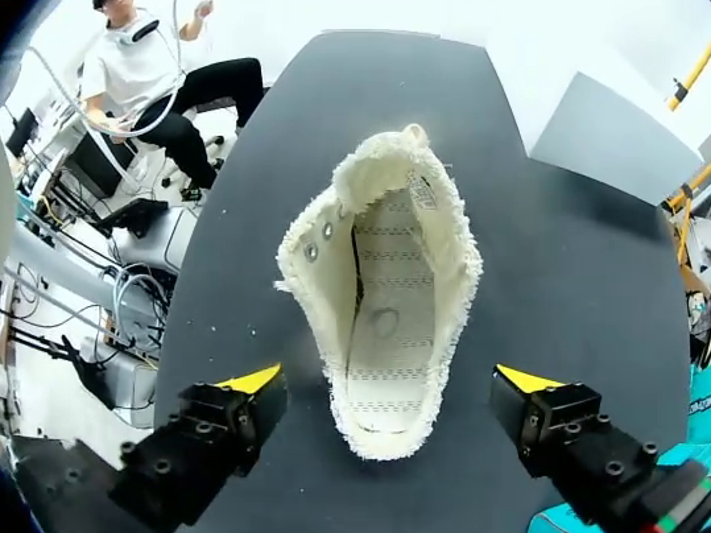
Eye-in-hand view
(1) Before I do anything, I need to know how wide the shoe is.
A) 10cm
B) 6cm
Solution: A) 10cm
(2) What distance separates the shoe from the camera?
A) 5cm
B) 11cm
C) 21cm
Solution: C) 21cm
